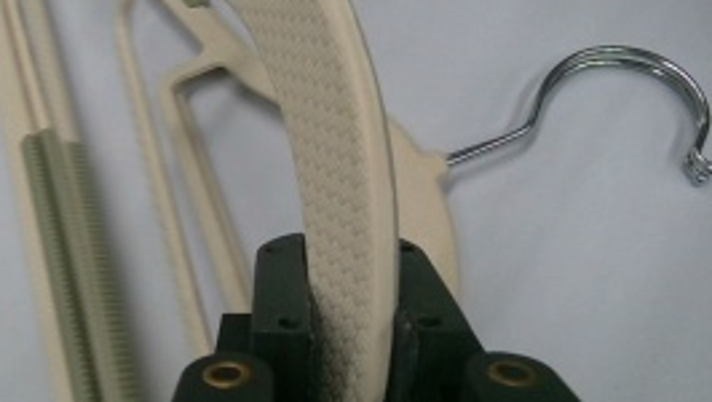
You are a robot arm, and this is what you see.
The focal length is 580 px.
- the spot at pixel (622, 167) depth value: 18.5 centimetres
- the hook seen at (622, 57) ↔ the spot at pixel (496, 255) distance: 8.0 centimetres
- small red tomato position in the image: can't see any small red tomato
